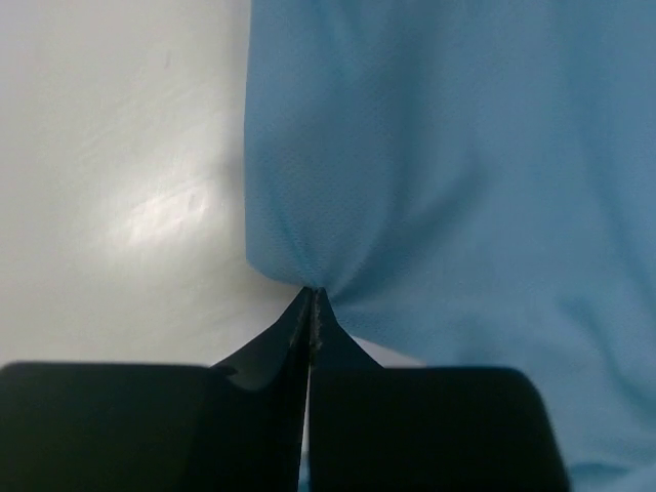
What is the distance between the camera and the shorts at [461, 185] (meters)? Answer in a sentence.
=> From where the picture was taken, the shorts at [461, 185] are about 0.139 m away.
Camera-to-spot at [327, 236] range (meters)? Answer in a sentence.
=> The camera sees the spot at [327, 236] at a depth of 0.140 m.
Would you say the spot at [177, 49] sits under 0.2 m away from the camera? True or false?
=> true
